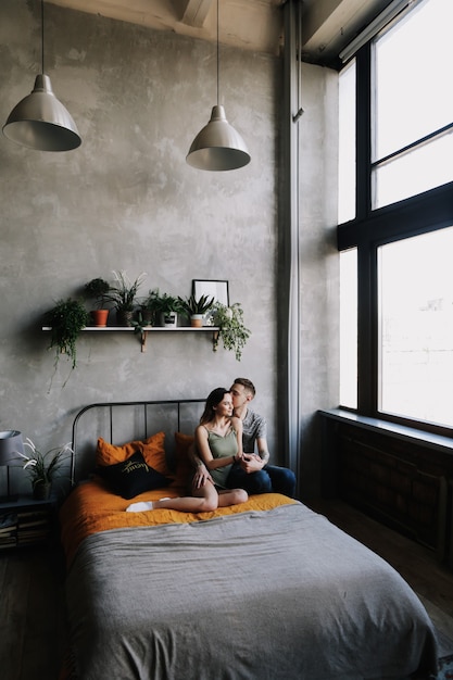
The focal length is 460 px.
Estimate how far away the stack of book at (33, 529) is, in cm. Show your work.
Endpoints: (33, 511), (33, 543)
True size ~ 24.8 cm
Apparent size = 543 - 511 = 32 px
Distance from the camera = focal length * true size / apparent size = 460 * 24.8 / 32 = 356.5 cm
